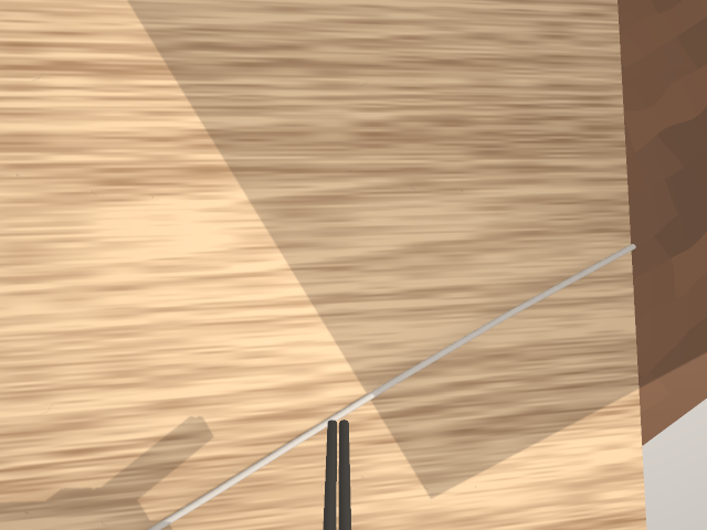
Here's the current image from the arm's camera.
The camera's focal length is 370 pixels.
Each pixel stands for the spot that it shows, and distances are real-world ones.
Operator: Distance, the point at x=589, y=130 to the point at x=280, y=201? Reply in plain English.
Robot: Somewhere around 18.9 cm.
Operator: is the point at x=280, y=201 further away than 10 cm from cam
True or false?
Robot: True
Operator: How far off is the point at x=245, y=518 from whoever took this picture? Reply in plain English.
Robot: 19.4 cm or so.
